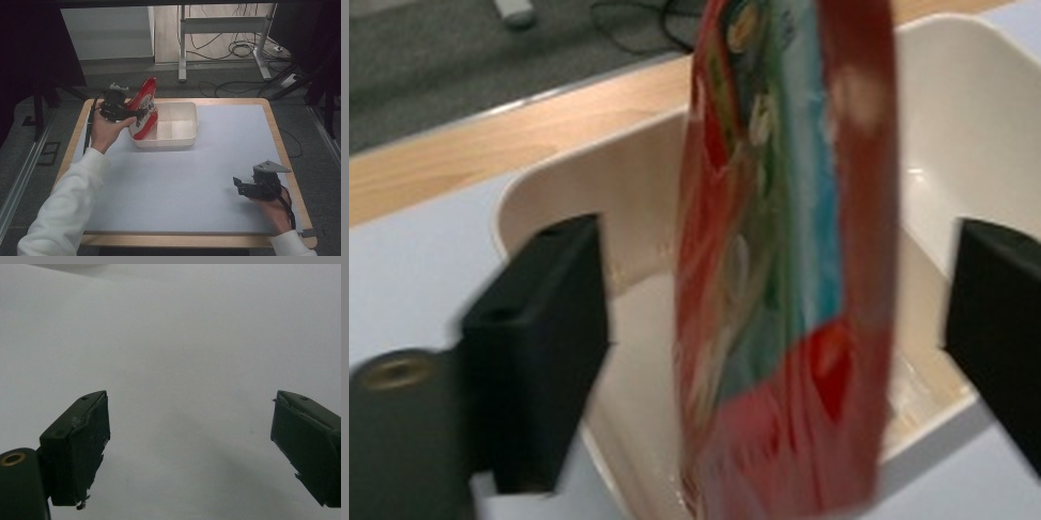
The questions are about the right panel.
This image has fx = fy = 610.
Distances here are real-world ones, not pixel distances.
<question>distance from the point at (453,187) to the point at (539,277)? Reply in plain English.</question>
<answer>Measured in 3D, the distance from the point at (453,187) to the point at (539,277) is 29.3 centimetres.</answer>
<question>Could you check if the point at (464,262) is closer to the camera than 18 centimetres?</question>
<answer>No</answer>
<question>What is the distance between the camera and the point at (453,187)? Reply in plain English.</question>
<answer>The point at (453,187) appears at a camera distance of 35.1 centimetres.</answer>
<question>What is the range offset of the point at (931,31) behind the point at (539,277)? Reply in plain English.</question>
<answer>How much farther the point at (931,31) is than the point at (539,277) from the camera: 18.6 centimetres.</answer>
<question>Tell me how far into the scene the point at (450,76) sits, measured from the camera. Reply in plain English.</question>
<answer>From where the picture was taken, the point at (450,76) is about 127.7 centimetres away.</answer>
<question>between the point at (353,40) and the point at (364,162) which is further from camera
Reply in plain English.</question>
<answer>Between the point at (353,40) and the point at (364,162), the one lying at greater depth is the point at (353,40).</answer>
